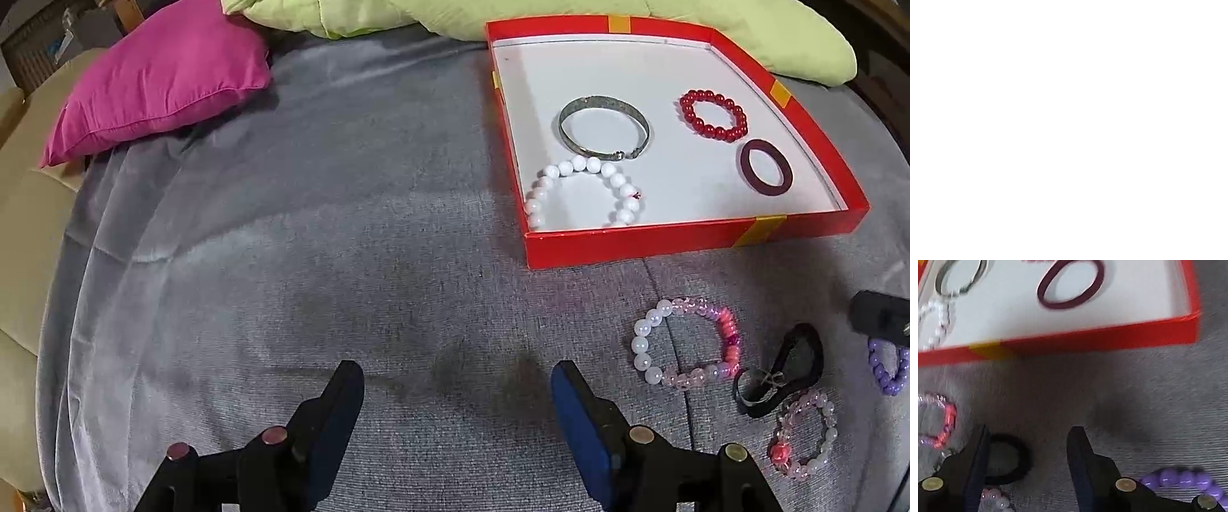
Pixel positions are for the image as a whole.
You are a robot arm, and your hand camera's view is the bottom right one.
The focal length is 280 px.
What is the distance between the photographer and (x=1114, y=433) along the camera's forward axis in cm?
15.3

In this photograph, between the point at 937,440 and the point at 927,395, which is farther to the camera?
the point at 927,395

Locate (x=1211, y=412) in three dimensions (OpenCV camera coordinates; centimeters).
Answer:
(7.8, 1.6, 14.1)

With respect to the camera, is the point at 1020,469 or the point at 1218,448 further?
the point at 1020,469

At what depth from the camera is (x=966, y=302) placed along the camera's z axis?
22.3 centimetres

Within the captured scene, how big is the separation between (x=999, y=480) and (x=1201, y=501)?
121 millimetres

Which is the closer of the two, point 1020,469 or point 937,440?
point 1020,469

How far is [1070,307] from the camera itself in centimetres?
18.3

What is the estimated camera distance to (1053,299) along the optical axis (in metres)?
0.191

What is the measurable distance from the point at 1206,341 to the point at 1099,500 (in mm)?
122

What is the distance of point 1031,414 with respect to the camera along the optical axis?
0.561 ft

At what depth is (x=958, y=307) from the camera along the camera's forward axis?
225 mm

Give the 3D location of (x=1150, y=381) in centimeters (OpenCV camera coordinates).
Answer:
(4.5, -0.2, 15.7)

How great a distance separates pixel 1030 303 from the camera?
0.198 meters

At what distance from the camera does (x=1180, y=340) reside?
0.154 m

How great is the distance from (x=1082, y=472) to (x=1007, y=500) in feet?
0.271

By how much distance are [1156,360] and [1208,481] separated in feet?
0.249
